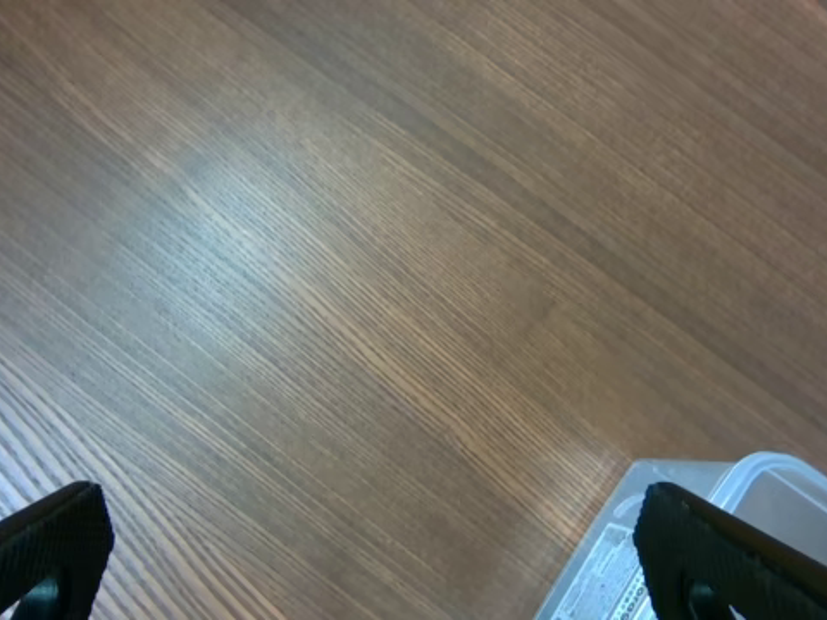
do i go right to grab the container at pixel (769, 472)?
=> Yes
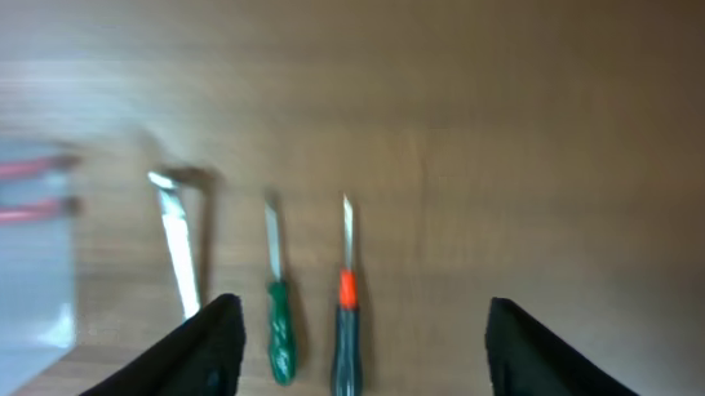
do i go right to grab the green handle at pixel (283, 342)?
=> No
